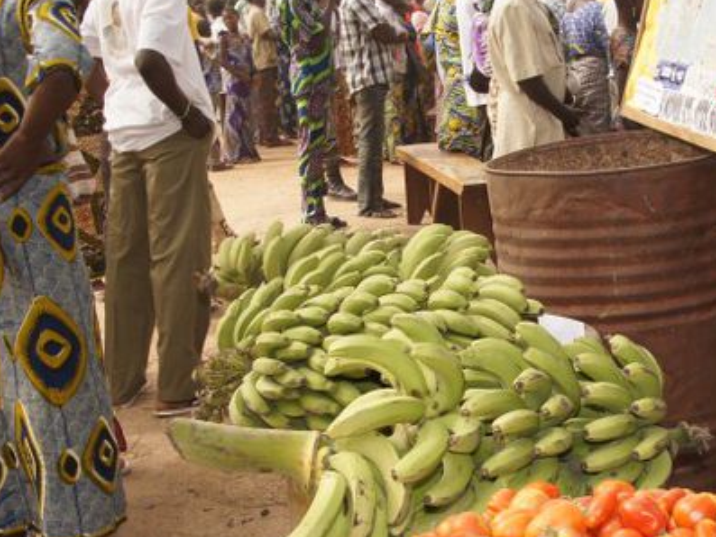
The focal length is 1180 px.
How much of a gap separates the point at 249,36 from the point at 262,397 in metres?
12.6

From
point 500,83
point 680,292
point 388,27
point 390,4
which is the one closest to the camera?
point 680,292

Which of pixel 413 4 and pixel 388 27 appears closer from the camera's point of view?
pixel 388 27

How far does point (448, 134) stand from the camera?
8.80 m

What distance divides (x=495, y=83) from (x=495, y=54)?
0.37m

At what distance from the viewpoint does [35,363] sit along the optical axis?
4050mm

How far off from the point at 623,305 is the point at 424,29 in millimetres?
10668

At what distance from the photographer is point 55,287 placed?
4.07 metres

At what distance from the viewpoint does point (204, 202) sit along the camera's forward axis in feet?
18.0

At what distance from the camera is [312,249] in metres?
3.76

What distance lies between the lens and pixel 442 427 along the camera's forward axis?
2.44 m

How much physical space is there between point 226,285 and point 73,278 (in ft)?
2.00

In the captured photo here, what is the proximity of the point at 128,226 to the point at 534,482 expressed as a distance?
3650 mm

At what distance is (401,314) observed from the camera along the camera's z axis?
278 cm

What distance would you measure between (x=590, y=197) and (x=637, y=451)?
1220 mm

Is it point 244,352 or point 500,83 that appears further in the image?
point 500,83

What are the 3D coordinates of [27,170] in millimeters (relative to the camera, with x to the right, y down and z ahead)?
(-1050, -314, 3940)

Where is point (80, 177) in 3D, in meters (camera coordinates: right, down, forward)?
(-1.61, -0.53, 7.17)

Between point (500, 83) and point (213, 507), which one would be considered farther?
point (500, 83)

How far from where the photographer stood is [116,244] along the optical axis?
571cm

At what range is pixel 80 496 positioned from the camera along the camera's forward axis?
4179 millimetres

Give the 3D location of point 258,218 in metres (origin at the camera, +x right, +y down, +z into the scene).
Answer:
(-0.89, -0.45, 10.99)

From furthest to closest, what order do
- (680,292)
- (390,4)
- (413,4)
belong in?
(413,4) > (390,4) > (680,292)
